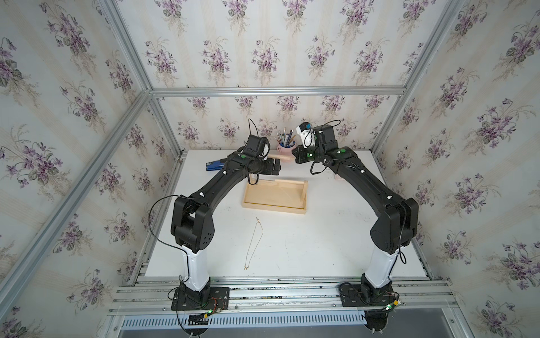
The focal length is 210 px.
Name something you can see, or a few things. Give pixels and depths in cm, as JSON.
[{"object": "pens in pink cup", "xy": [284, 139], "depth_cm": 113.8}, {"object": "long gold necklace", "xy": [249, 247], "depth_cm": 86.7}]
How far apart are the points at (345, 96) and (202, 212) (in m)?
0.89
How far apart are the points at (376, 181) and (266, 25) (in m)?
0.71
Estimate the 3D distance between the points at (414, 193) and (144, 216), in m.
1.26
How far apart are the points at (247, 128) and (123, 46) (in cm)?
61.3
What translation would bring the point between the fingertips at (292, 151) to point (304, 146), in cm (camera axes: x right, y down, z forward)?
3.3, -1.2, -10.9
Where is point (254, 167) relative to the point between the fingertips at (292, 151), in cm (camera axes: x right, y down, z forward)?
-14.1, 6.7, -19.6
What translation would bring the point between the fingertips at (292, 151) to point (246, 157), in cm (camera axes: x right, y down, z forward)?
-16.6, 3.8, -21.3
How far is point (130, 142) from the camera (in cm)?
85.3
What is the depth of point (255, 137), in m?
0.69
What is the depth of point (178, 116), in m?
1.08
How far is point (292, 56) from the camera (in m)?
0.89
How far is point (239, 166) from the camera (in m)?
0.62
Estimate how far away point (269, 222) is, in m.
0.95
